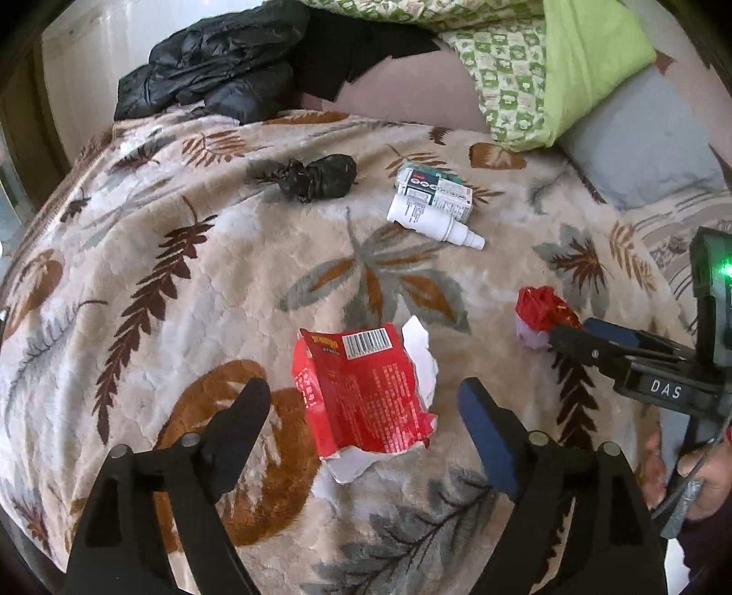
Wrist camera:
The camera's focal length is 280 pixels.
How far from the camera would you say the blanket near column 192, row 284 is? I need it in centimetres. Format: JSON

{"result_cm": 20.1}

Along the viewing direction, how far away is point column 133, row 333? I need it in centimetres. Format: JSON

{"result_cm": 17.0}

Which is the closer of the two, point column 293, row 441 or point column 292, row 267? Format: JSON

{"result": "point column 293, row 441"}

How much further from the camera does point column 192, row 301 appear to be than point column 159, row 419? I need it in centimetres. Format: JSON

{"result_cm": 5.4}

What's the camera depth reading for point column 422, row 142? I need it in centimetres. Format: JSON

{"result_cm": 40.3}

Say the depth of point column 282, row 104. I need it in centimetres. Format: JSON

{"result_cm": 40.8}

